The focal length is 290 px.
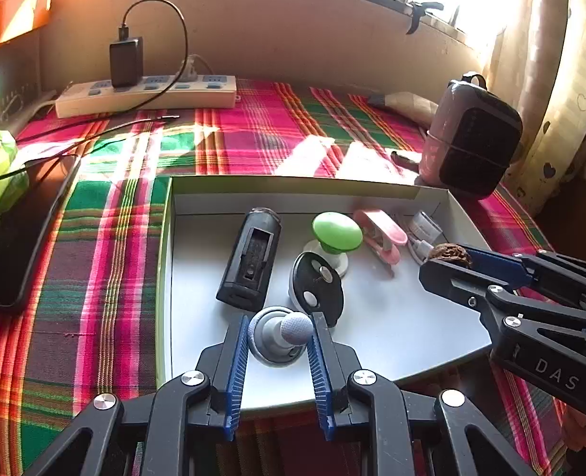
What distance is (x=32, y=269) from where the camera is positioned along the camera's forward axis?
0.142 metres

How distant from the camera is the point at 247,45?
0.427 metres

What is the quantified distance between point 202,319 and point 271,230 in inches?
2.68

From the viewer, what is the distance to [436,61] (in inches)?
19.62

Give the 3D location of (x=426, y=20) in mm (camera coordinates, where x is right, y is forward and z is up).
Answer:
(281, 434, 446)

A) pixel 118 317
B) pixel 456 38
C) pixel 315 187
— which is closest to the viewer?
pixel 118 317

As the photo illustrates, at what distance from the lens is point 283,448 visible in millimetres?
117

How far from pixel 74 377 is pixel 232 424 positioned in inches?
4.44

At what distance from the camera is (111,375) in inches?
4.67

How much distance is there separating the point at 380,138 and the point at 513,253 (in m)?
0.234

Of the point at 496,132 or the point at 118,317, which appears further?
the point at 496,132

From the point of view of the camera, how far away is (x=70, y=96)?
0.277 metres

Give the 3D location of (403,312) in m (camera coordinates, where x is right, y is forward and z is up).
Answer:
(0.076, 0.186, -0.050)

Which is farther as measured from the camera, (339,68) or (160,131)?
(339,68)

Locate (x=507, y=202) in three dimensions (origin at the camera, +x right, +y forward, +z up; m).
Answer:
(0.337, 0.369, 0.058)

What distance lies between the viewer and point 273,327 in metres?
0.104

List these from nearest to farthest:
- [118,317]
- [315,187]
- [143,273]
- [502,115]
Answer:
[118,317] < [143,273] < [315,187] < [502,115]

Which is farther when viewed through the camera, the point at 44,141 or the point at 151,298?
the point at 44,141

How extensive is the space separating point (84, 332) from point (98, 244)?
67mm

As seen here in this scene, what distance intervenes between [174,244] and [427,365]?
18.3cm

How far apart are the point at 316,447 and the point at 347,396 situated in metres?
0.078

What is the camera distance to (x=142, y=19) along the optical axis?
339 mm

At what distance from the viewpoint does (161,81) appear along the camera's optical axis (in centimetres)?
33.0
